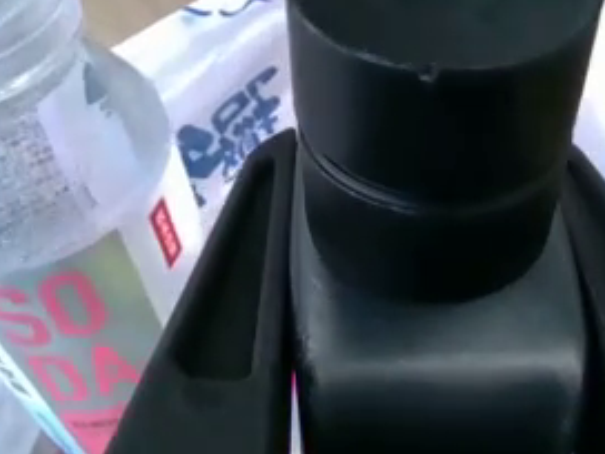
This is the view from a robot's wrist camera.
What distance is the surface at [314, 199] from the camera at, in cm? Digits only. 8.3
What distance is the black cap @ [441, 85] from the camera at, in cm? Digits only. 6.2
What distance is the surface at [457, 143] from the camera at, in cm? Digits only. 6.6
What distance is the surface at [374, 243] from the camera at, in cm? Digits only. 7.8
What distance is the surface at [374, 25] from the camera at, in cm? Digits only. 6.6
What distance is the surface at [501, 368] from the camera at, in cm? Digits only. 7.9
